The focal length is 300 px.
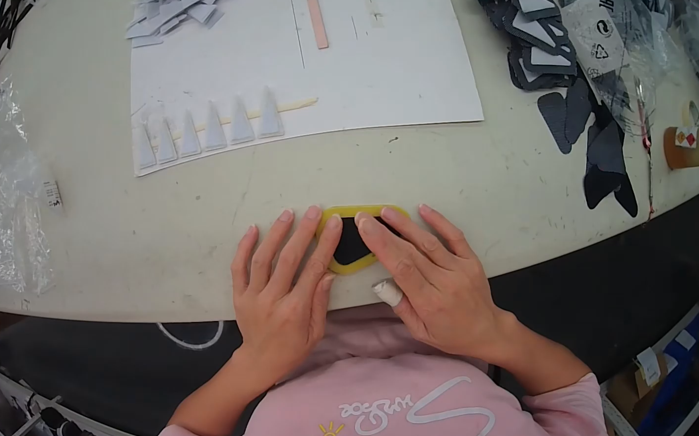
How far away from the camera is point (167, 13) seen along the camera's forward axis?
0.762 ft

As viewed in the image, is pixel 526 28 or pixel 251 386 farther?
pixel 251 386

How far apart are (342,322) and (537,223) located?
0.863 ft

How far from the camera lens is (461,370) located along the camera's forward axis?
0.781ft

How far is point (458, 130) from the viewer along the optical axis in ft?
0.873

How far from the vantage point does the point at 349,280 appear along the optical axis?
28.2 cm

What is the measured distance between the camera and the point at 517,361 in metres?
0.253

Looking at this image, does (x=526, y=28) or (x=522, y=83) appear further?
(x=522, y=83)

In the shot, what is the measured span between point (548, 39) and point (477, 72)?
0.088 metres

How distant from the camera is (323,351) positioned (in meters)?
0.357

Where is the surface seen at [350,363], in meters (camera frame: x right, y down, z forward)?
(0.004, 0.147, 0.279)

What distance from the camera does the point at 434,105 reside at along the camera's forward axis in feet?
0.853

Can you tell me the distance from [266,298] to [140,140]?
0.217 meters

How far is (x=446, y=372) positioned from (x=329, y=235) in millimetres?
167

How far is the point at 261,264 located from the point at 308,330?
76 millimetres

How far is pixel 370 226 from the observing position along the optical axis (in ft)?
0.776

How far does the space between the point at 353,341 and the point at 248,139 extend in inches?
10.29

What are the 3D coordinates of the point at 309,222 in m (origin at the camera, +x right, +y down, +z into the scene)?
(-0.035, 0.004, 0.261)

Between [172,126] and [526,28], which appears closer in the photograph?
[526,28]

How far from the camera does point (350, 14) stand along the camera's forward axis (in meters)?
0.251

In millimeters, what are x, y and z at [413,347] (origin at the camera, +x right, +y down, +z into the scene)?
(80, 156, 337)
